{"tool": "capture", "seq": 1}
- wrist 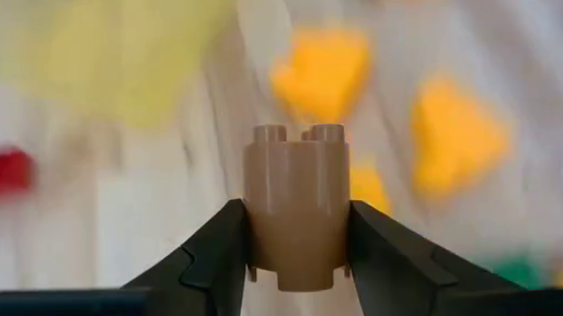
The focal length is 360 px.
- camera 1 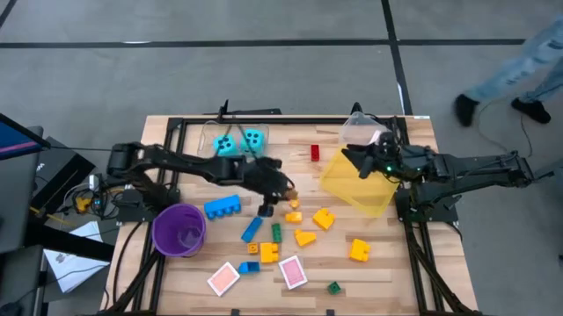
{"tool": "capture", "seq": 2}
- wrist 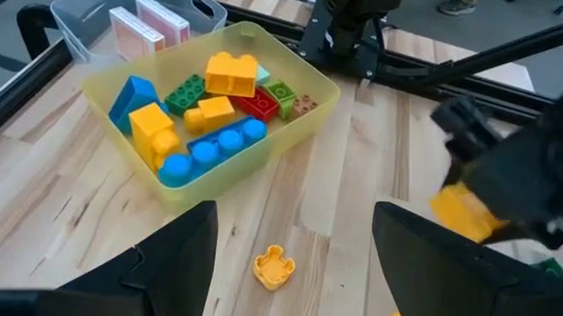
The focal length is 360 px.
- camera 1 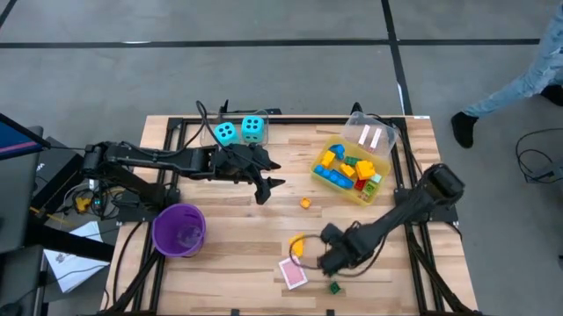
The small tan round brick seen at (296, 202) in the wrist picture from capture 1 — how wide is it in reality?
Approx. 1 in.
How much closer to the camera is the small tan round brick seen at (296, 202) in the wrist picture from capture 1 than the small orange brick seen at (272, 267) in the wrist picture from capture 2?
10 in.
